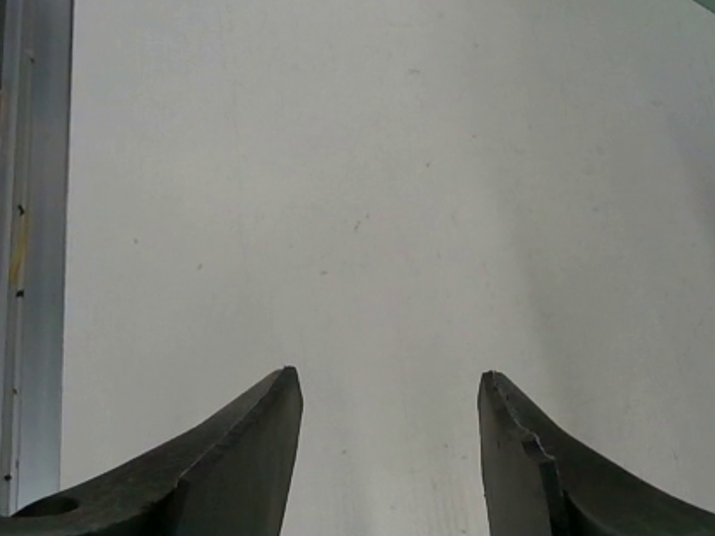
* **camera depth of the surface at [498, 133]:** 15.8 inches.
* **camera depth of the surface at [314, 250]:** 14.6 inches.
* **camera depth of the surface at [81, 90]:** 16.4 inches.
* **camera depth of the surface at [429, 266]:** 14.4 inches.
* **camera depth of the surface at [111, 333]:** 13.8 inches.
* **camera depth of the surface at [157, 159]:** 15.6 inches.
